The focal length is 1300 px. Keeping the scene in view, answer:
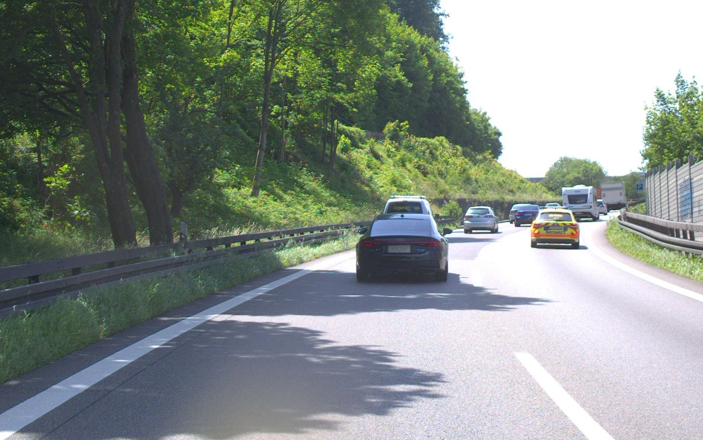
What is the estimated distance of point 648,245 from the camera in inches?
1626

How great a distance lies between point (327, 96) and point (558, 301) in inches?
2070

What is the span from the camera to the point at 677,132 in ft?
214

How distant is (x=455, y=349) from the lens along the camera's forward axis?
1445cm

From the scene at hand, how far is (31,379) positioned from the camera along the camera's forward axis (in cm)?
1133

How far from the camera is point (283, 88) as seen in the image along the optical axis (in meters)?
65.2

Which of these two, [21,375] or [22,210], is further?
[22,210]

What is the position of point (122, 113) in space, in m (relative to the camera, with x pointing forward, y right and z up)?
(27.27, -4.81, 2.23)

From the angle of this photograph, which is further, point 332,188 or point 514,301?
point 332,188

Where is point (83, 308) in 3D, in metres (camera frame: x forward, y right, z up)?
(14.47, -2.98, -0.98)

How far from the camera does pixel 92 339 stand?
46.1 ft

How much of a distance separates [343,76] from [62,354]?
65.2 meters

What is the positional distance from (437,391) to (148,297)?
261 inches

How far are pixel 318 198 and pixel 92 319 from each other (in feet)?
183

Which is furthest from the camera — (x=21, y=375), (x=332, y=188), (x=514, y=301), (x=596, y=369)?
(x=332, y=188)

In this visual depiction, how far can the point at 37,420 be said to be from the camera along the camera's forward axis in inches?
365

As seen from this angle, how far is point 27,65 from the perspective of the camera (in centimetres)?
2875

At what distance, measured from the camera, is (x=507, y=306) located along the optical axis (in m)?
20.6

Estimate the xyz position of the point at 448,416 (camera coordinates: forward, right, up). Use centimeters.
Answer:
(972, 73, -146)

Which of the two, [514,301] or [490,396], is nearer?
[490,396]

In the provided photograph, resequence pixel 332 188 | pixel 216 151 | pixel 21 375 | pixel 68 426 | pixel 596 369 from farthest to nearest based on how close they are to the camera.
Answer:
pixel 332 188 > pixel 216 151 > pixel 596 369 > pixel 21 375 > pixel 68 426

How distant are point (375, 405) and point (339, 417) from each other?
0.65 m

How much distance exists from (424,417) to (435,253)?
16.1 meters
